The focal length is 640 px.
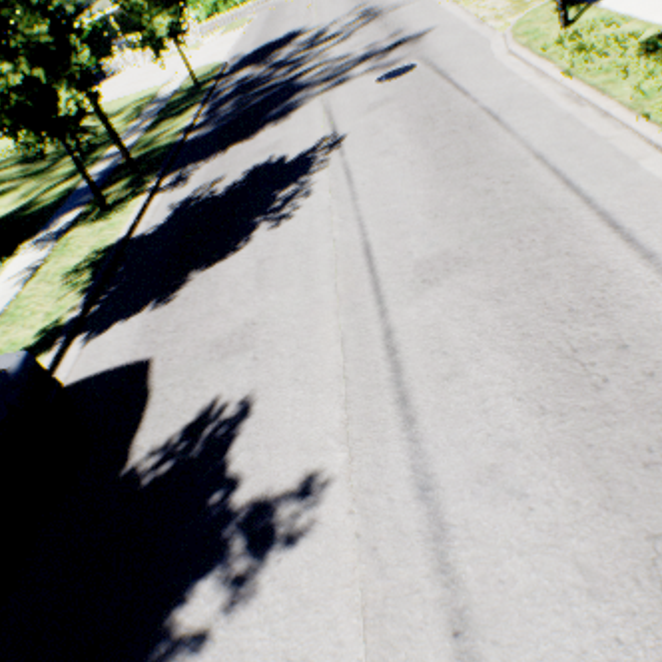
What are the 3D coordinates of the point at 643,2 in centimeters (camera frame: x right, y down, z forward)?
(634, -664, 1242)

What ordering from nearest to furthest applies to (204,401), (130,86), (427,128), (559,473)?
(559,473)
(204,401)
(427,128)
(130,86)

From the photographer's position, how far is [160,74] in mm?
35187

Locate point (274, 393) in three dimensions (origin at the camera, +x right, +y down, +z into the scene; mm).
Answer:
(-573, 657, 6782)

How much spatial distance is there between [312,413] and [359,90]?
38.7 feet

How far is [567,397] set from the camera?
5.05 metres

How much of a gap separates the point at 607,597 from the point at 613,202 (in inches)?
193

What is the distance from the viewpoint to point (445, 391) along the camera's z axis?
5.71 meters

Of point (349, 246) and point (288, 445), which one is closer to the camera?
point (288, 445)

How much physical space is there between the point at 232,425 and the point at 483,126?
22.9 ft

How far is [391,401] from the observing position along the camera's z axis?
590 centimetres

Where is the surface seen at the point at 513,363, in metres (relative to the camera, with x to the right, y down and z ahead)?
(1.66, 0.29, 5.63)

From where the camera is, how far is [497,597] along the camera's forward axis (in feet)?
13.0

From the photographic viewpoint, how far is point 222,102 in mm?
21936

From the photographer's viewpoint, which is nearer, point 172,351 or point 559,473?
point 559,473

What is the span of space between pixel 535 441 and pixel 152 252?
9040 mm

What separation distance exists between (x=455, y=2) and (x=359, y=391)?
60.1ft

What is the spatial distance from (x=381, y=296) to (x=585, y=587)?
4.31 meters

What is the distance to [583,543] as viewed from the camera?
13.2ft

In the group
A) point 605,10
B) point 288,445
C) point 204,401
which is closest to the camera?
point 288,445

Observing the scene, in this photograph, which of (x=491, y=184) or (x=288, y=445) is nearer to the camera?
(x=288, y=445)

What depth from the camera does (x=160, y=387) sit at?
7.87 m

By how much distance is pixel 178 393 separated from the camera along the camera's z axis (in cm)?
758
